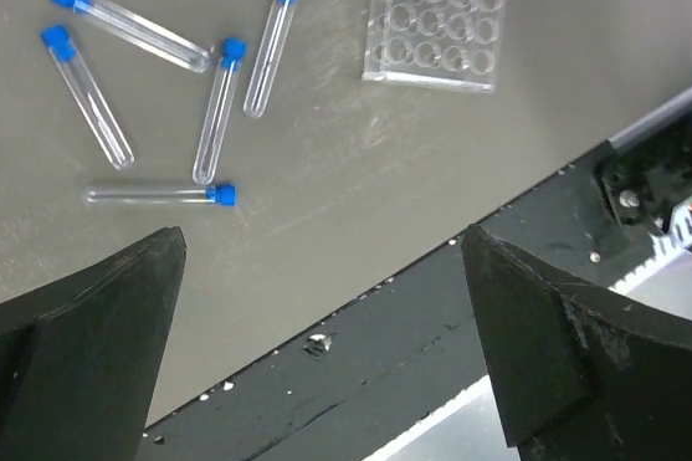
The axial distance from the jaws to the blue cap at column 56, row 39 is 14.0 cm.
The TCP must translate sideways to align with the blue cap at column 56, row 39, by 14.3 cm left.
